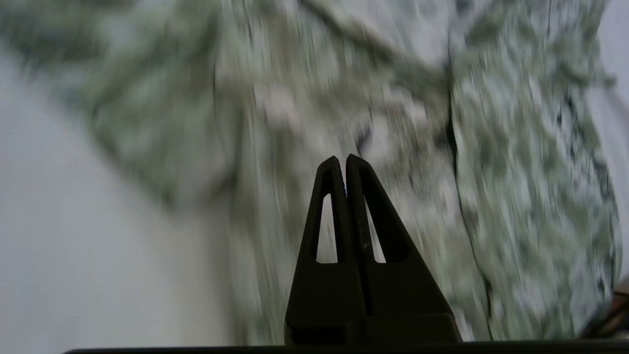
* **camera range gap the surface at (444,144) over the surface at (223,169):** 9 cm.
* **depth of the surface at (205,202):** 21 cm.
* **the surface at (335,85) range from camera:** 26 cm.
